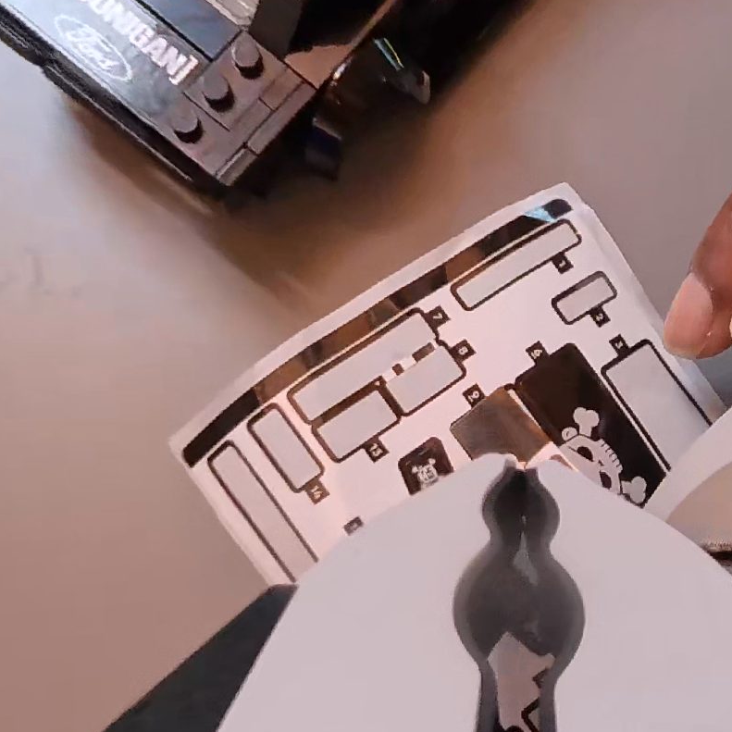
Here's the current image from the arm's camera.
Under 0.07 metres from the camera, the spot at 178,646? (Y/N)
N.
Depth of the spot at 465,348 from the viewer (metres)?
0.16
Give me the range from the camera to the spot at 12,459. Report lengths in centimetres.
16
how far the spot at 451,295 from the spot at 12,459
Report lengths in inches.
4
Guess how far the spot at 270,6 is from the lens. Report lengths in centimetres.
15
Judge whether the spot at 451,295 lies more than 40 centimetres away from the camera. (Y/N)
N.
